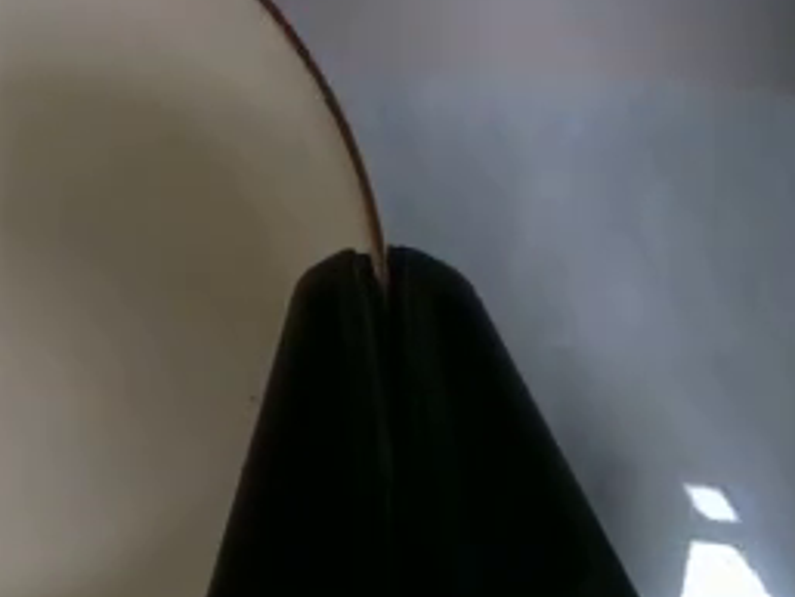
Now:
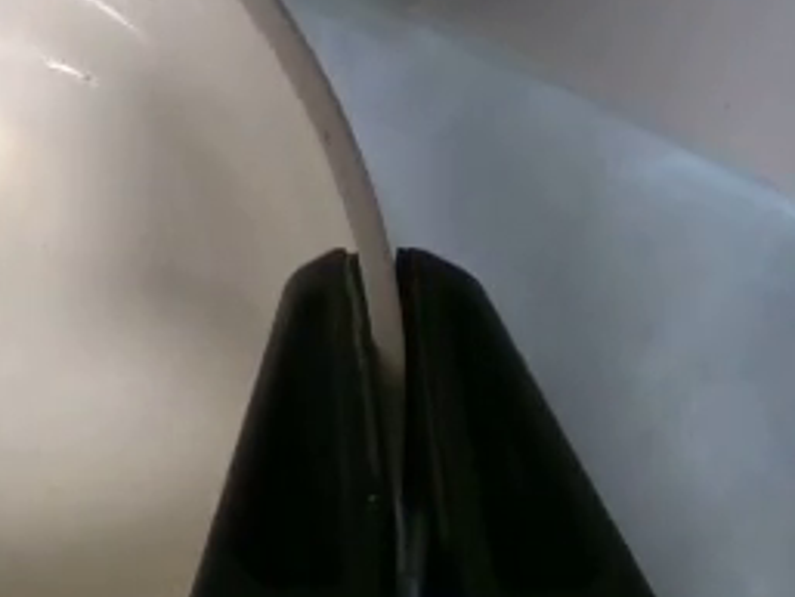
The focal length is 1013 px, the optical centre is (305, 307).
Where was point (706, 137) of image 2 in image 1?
[505, 61]
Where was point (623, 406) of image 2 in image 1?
[549, 305]
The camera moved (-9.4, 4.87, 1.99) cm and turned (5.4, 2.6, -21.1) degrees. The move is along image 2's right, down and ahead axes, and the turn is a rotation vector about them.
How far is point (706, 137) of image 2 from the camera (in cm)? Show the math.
In image 1: (505, 61)
Lens distortion: small
Without the rotation = (505, 61) rotated by (-5.4, -2.6, 21.1) degrees = (512, 237)
Parallax in x = 512 - 706 = -194 px
Pixels from centre = 512 - 305 = 207 px
Depth = (focal length · move right - pixels from centre · move ahead) / parallax = (1013 · (-9.4) - 207 · 1.99) / (-194) = (-9522.2 - 411.93) / (-194) = -9934.13 / (-194) = 51.2 cm
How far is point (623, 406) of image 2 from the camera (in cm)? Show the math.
In image 1: (549, 305)
Lens distortion: small
Without the rotation = (549, 305) rotated by (-5.4, -2.6, 21.1) degrees = (471, 478)
Parallax in x = 471 - 623 = -152 px
Pixels from centre = 471 - 305 = 166 px
Depth = (focal length · move right - pixels from centre · move ahead) / parallax = (1013 · (-9.4) - 166 · 1.99) / (-152) = (-9522.2 - 330.34) / (-152) = -9852.54 / (-152) = 64.8 cm
